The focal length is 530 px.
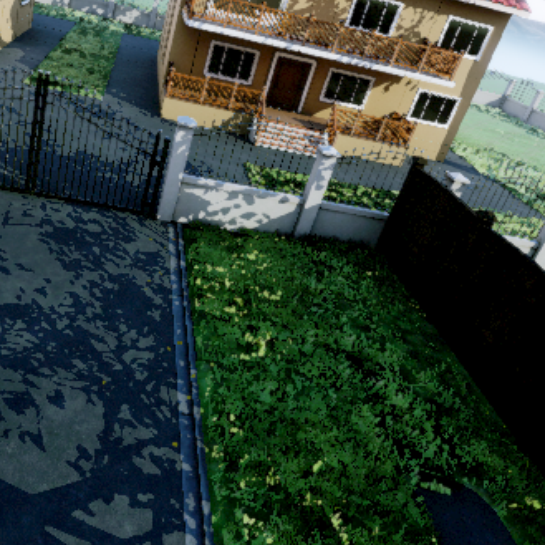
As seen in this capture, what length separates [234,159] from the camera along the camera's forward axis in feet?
56.8

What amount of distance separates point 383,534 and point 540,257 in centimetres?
1028

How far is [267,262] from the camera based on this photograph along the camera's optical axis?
11716 mm

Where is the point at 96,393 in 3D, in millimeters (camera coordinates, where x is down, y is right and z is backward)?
(1675, -2506, -7529)

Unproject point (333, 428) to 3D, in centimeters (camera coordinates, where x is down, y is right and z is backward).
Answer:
(221, 82, -848)

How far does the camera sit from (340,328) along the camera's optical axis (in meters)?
10.7

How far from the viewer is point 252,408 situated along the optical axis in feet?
27.4

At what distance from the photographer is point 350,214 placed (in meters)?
13.4

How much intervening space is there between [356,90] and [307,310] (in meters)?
14.3

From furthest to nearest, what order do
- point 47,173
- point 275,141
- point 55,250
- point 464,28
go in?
point 464,28, point 275,141, point 47,173, point 55,250

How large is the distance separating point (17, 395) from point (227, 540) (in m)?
3.22

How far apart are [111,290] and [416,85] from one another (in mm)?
17754

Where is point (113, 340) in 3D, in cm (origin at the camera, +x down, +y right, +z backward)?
(106, -258, -848)

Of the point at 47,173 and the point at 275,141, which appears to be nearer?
the point at 47,173

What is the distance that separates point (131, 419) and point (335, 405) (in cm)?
322

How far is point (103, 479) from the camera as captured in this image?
21.5 ft

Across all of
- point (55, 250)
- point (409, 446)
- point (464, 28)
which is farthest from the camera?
point (464, 28)

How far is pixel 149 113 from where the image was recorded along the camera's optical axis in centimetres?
1895

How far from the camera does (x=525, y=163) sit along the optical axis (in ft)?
93.5

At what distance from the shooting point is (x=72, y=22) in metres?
30.2

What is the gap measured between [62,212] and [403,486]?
816 cm

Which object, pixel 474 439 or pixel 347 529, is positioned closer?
pixel 347 529

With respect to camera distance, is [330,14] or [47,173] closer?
[47,173]
